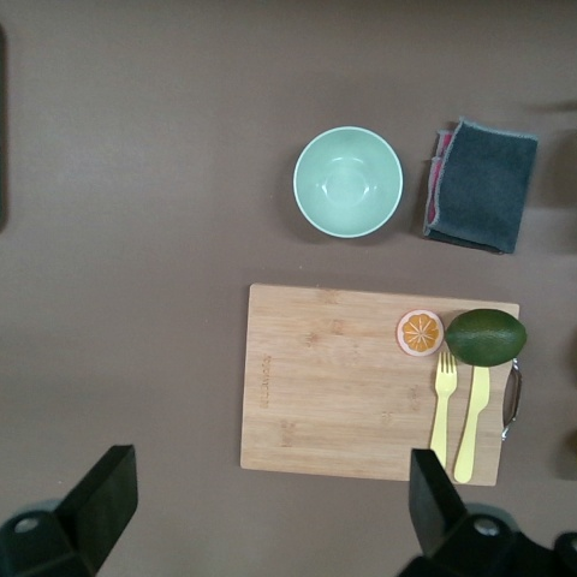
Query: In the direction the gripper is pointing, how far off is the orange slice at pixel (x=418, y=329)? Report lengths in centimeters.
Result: 40.1 centimeters.
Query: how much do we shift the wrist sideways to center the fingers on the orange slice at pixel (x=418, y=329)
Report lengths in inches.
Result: 5.9 inches to the right.
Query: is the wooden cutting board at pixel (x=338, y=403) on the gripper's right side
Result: Yes.
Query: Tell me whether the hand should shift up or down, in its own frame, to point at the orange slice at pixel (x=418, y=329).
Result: Down.
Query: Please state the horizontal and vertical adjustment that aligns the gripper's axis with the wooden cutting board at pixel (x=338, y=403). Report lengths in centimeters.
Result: 5.2 centimeters to the right, 13.0 centimeters down.
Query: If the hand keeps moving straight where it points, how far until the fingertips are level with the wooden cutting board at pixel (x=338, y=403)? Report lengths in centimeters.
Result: 40.8 centimeters.
